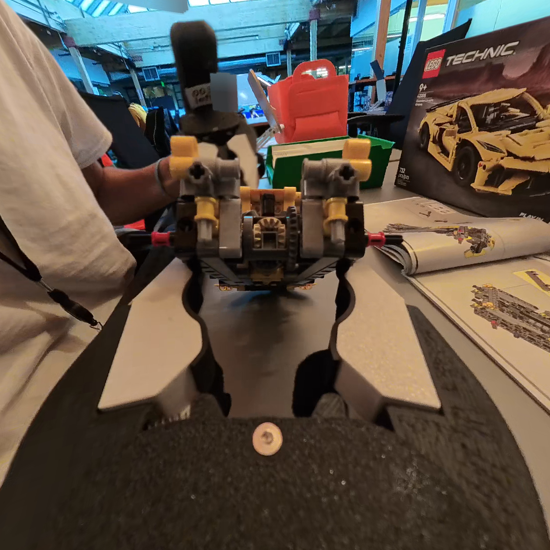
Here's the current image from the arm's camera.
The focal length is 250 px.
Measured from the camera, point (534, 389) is 8 in away.
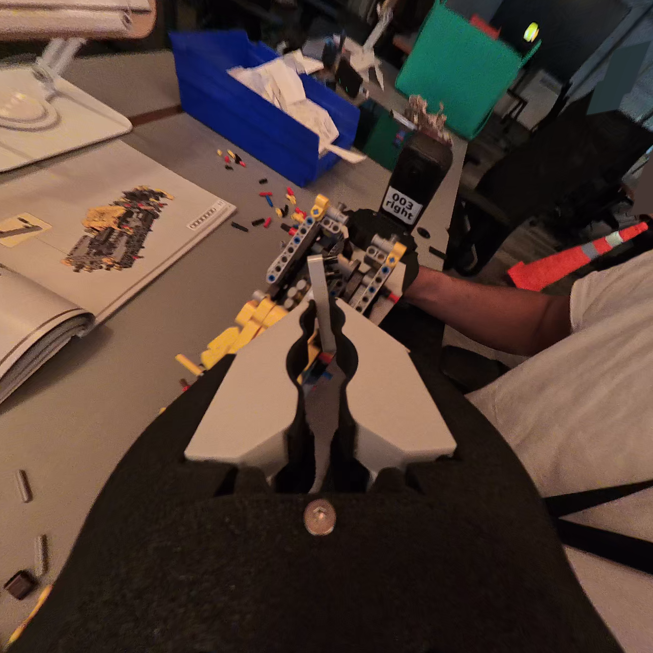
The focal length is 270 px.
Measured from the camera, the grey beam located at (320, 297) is 6 in away.
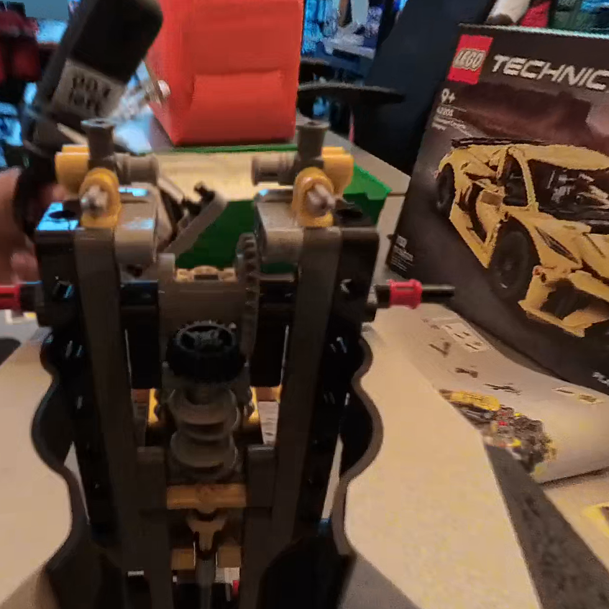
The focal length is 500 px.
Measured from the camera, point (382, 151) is 53 in away.
